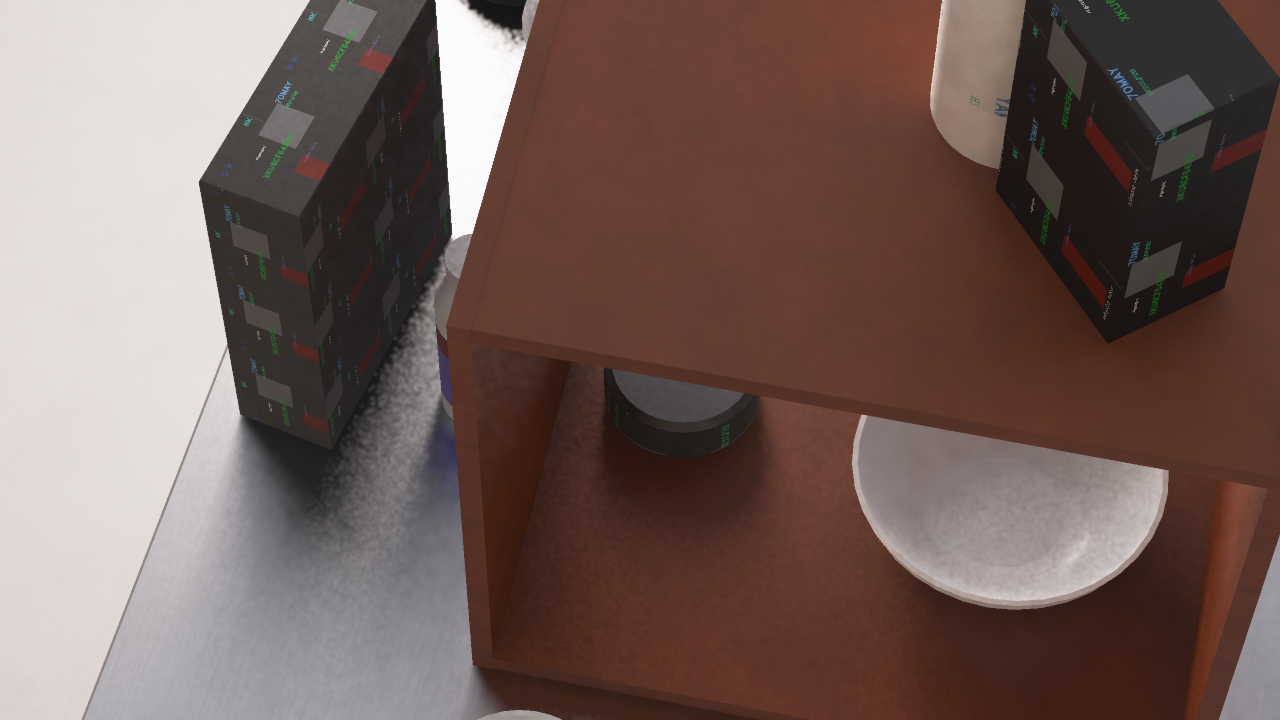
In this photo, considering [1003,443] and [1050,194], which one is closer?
[1050,194]

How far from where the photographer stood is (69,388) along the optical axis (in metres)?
2.624

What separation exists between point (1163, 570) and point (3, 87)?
1.256 meters

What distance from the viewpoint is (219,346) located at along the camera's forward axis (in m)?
2.645

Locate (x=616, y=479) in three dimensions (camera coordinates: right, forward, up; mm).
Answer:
(-13, 1878, -64)

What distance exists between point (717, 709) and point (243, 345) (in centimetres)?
31.5

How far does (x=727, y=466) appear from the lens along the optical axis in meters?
1.882

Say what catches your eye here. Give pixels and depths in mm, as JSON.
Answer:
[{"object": "box", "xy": [329, 209], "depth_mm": 1749}]

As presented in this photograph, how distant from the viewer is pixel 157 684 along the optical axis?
182.3 centimetres

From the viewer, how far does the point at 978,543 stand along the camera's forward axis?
185.3 centimetres

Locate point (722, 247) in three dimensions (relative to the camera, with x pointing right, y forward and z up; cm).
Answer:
(3.7, 157.3, 5.1)

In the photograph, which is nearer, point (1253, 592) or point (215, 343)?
point (1253, 592)

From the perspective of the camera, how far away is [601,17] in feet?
5.386

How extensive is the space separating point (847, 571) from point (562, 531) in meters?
0.153

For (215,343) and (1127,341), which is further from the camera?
(215,343)

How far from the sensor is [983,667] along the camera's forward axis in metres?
1.819

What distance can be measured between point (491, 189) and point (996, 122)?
9.10 inches

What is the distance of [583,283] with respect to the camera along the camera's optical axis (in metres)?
1.562
